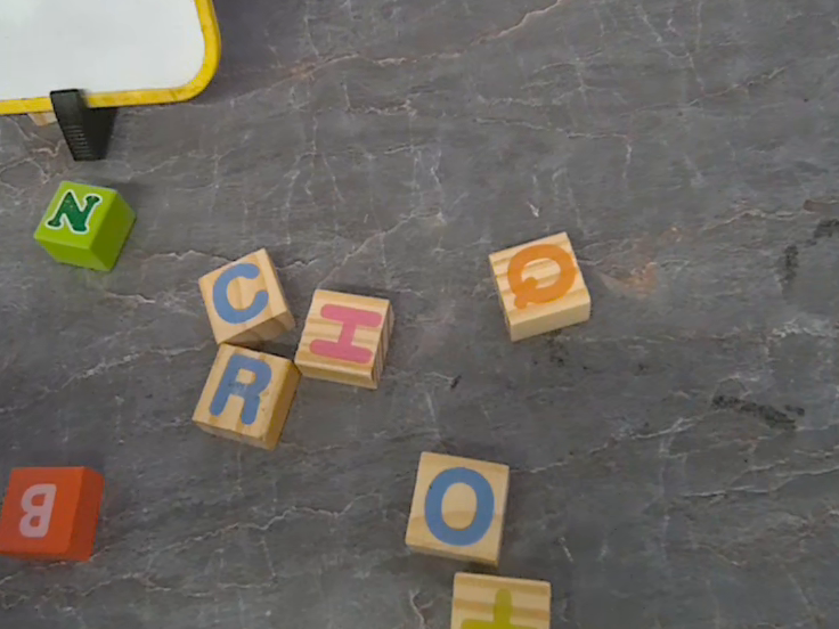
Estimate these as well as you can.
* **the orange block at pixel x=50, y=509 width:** 3.5 cm
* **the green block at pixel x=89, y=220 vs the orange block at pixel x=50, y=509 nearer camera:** the orange block
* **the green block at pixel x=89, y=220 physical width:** 3.5 cm
